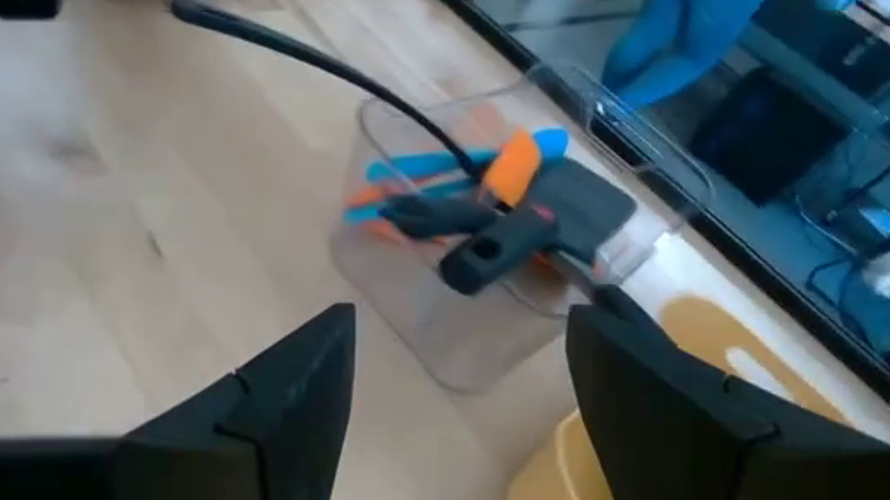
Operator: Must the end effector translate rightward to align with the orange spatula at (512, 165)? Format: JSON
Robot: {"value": true}
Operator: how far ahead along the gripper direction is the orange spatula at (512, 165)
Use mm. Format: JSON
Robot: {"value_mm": 307}
